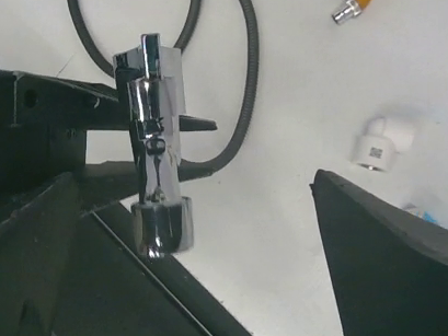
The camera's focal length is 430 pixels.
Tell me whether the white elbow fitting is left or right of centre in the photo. right
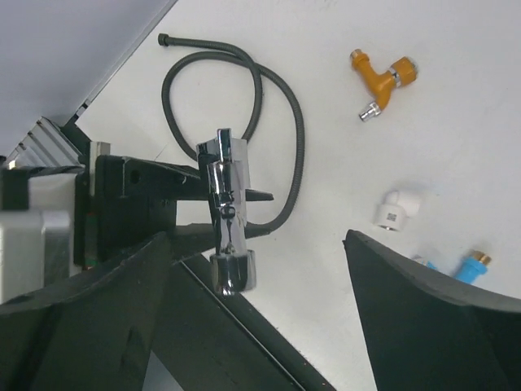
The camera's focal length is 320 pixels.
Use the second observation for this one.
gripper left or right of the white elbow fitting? left
